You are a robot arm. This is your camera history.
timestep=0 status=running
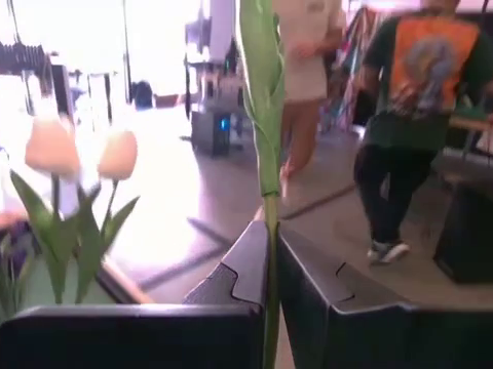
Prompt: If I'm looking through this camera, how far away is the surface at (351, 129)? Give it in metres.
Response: 4.92 metres

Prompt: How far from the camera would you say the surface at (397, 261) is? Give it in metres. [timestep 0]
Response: 2.12 metres

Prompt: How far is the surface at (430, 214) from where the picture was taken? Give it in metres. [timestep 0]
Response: 2.72 metres

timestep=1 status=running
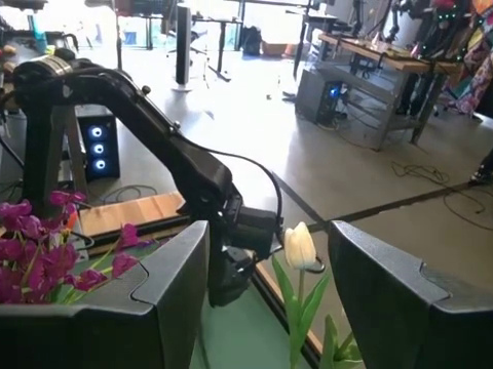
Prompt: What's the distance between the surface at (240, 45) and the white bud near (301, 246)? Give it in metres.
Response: 4.74 metres

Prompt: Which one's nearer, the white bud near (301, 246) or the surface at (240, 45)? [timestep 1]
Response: the white bud near (301, 246)

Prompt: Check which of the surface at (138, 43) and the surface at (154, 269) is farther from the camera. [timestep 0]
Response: the surface at (138, 43)

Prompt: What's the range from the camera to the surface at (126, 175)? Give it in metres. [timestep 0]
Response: 0.25 metres

